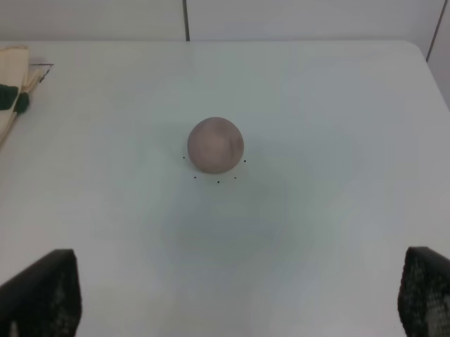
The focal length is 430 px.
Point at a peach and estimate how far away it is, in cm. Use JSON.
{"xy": [216, 144], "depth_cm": 47.5}
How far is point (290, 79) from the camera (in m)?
0.64
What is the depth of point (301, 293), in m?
0.40
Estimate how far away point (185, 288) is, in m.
0.40
